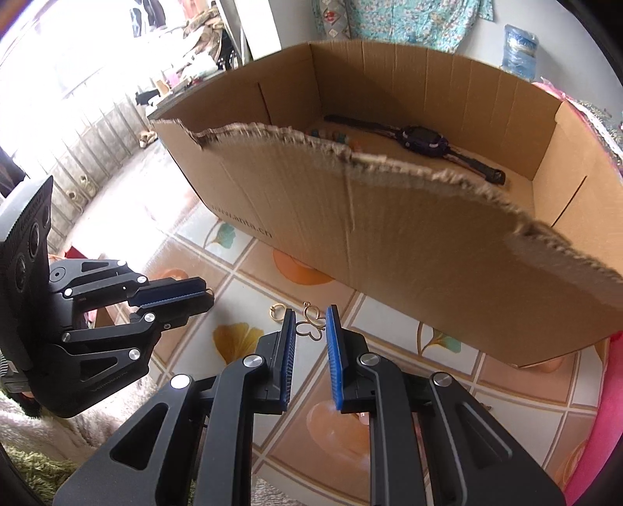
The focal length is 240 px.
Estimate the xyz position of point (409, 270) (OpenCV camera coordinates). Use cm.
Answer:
(4.0, 0.5, 8.9)

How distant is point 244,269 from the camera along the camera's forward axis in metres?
0.192

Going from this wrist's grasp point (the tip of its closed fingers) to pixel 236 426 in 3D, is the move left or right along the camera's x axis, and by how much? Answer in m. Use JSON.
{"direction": "left", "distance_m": 0.020}

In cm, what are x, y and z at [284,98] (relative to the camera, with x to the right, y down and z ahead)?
(-2.9, -18.9, 23.8)

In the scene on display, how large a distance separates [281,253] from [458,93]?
0.800ft

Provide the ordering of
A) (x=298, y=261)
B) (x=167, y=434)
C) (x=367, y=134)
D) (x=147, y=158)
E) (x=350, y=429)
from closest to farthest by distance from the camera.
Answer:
(x=167, y=434)
(x=350, y=429)
(x=298, y=261)
(x=367, y=134)
(x=147, y=158)

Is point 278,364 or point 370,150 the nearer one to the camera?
point 278,364

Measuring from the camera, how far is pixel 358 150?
0.797 feet

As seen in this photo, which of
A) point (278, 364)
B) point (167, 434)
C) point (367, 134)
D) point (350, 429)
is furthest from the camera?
point (367, 134)

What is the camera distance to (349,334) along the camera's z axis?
0.096 metres

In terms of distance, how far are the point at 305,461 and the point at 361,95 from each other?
1.171 feet

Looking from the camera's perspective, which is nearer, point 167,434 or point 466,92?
point 167,434

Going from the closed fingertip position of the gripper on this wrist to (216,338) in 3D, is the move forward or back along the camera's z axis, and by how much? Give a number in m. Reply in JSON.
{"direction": "forward", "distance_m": 0.035}

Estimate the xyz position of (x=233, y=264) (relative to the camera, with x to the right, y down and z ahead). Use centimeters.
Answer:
(-6.3, 0.6, 19.7)

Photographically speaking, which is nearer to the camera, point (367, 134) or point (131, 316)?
point (131, 316)

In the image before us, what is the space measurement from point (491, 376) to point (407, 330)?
0.243ft

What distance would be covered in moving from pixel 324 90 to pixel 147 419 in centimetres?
35.0

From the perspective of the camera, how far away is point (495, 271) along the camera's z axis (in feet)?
0.212

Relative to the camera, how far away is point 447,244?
0.226ft

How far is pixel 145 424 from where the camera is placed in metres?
0.045

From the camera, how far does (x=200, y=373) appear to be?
0.151m

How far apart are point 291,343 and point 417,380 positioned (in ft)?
0.175

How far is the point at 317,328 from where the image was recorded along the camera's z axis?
15.7 cm

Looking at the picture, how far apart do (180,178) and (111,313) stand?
0.202m

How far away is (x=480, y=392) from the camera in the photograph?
107 millimetres

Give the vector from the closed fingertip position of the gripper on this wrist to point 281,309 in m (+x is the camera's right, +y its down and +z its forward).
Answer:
(-0.020, 0.001, 0.039)

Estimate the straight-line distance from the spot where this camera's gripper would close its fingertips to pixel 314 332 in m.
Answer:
0.030
